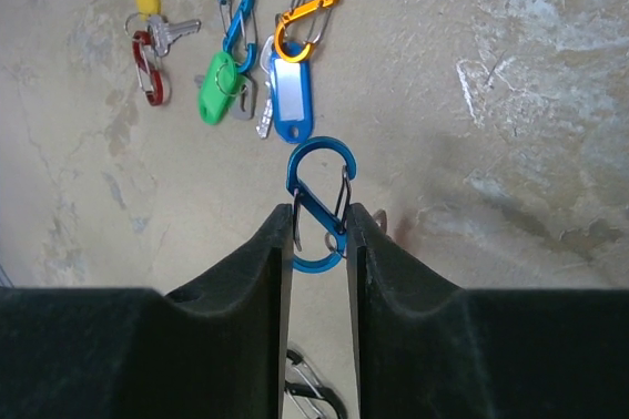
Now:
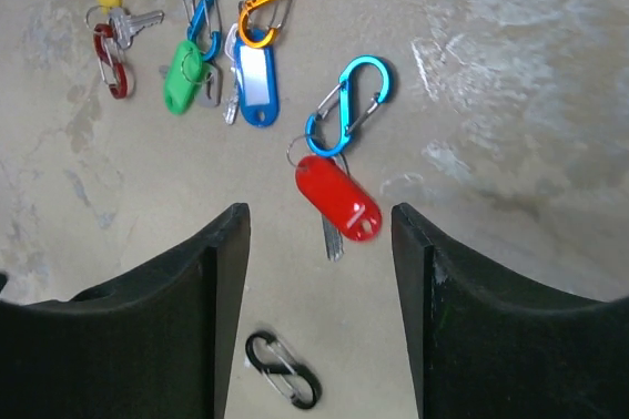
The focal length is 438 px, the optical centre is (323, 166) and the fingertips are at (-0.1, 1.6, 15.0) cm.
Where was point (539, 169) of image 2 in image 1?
[595, 209]
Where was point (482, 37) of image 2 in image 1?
[535, 61]
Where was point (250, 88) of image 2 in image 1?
[284, 102]
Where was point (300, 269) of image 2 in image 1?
[329, 291]
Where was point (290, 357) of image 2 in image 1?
[316, 380]
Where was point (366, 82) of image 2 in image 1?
[406, 103]
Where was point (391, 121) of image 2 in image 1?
[431, 146]
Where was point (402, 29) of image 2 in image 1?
[446, 49]
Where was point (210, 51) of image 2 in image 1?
[245, 63]
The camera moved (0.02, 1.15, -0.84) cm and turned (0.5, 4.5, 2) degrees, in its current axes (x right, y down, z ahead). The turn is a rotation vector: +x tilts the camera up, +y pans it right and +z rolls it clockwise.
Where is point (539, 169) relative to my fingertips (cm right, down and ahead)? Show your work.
Same point in image 1: (595, 209)
Lens distortion: small
Corrected for the turn = (595, 209) rotated by (-0.5, -4.5, -2) degrees = (551, 202)
Shift in y = 202 − 169 = 33 px
Pixels from centre = 202 − 166 = 36 px
Depth = (focal length × move down − pixels from centre × move ahead) / shift = (438 × 1.15 − 36 × (-0.84)) / 33 = (503.7 − (-30.24)) / 33 = 533.94 / 33 = 16.2 cm
Right of the camera = (x − centre x) × depth / focal length = (539 − 323) × 16.2 / 438 = 8.0 cm
Down from the camera = (y − centre y) × depth / focal length = (169 − 166) × 16.2 / 438 = 0.1 cm
Offset = (right, down, depth) − fingertips = (8.0, 0.1, 16.2) − (-0.1, 1.6, 15.0) = (8.1, -1.5, 1.2) cm
If I closed now, would that point be between the fingertips? no
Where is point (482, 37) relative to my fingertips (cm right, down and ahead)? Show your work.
Same point in image 1: (535, 61)
Lens distortion: small
Corrected for the turn = (535, 61) rotated by (-0.5, -4.5, -2) degrees = (490, 62)
Shift in y = 62 − 37 = 25 px
Pixels from centre = 62 − 166 = -104 px
Depth = (focal length × move down − pixels from centre × move ahead) / shift = (438 × 1.15 − (-104) × (-0.84)) / 25 = (503.7 − 87.36) / 25 = 416.34 / 25 = 16.7 cm
Right of the camera = (x − centre x) × depth / focal length = (482 − 323) × 16.7 / 438 = 6.1 cm
Down from the camera = (y − centre y) × depth / focal length = (37 − 166) × 16.7 / 438 = -4.9 cm
Offset = (right, down, depth) − fingertips = (6.1, -4.9, 16.7) − (-0.1, 1.6, 15.0) = (6.2, -6.5, 1.7) cm
If I closed now, would that point be between the fingertips? no
